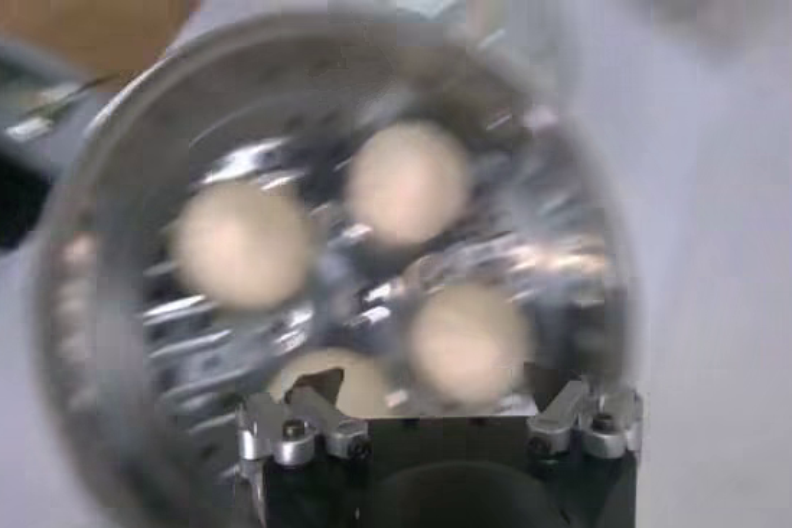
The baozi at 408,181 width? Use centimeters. ~8.0 centimeters
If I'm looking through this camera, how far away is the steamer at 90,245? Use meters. ~0.232 meters
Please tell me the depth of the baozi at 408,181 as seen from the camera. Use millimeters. ~295 millimeters
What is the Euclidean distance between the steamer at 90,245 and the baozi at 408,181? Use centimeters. ~17.3 centimeters
